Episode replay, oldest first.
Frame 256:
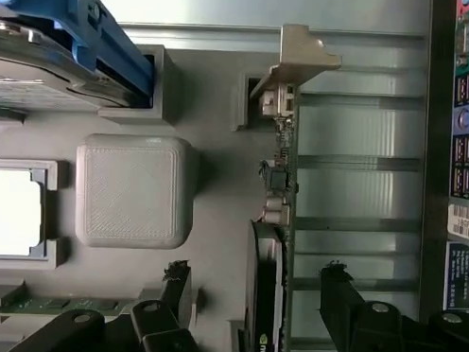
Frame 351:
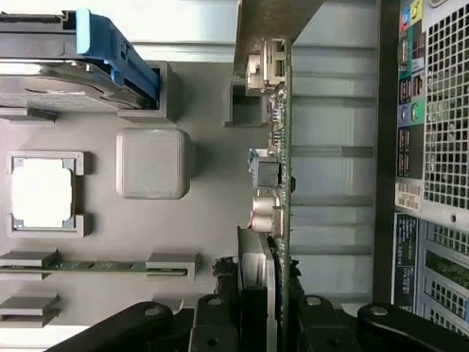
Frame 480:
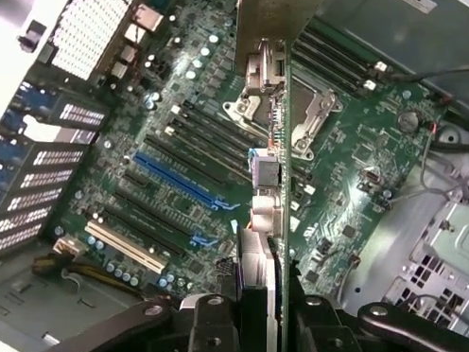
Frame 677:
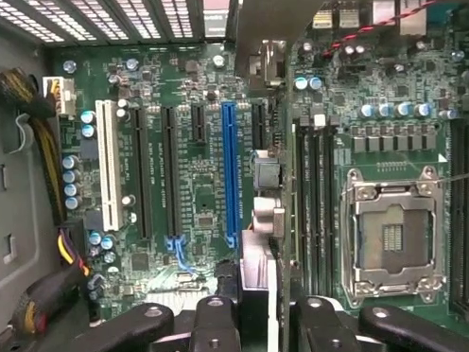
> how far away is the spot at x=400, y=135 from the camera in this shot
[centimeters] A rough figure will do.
It's about 26 centimetres away.
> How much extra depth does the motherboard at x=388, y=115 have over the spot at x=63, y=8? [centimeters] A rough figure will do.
Roughly 8 centimetres.
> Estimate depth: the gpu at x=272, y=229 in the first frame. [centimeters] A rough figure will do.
17 centimetres from the camera.
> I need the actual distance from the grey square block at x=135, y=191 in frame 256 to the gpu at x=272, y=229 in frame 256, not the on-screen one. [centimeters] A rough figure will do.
About 9 centimetres.
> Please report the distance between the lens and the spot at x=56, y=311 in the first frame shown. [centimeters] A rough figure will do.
Estimated at 21 centimetres.
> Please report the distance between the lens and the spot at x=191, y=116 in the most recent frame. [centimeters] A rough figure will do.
The camera is 25 centimetres from the spot at x=191, y=116 in the most recent frame.
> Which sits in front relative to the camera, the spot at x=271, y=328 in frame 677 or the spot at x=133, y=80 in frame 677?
The spot at x=271, y=328 in frame 677, it seems.
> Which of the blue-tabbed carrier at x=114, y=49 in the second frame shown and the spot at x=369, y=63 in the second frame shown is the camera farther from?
The spot at x=369, y=63 in the second frame shown is the more distant one.
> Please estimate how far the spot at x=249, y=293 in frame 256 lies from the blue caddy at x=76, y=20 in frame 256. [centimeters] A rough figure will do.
They're about 14 centimetres apart.
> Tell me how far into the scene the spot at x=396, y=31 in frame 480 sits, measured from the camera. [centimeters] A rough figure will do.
That's 31 centimetres.
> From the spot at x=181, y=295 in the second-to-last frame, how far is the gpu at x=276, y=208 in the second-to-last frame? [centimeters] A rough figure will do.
They're about 27 centimetres apart.
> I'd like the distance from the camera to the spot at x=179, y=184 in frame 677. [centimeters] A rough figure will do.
About 26 centimetres from the camera.
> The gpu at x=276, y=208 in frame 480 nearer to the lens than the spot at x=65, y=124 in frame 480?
yep
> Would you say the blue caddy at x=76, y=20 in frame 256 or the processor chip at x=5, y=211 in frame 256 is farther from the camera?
The processor chip, it's more distant.
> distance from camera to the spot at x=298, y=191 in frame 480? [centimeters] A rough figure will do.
36 centimetres.
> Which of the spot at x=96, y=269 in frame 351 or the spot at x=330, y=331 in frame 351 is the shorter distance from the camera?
That would be the spot at x=330, y=331 in frame 351.
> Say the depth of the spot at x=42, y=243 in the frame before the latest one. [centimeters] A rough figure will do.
About 36 centimetres.
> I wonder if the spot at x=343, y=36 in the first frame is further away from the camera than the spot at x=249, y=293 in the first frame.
yep
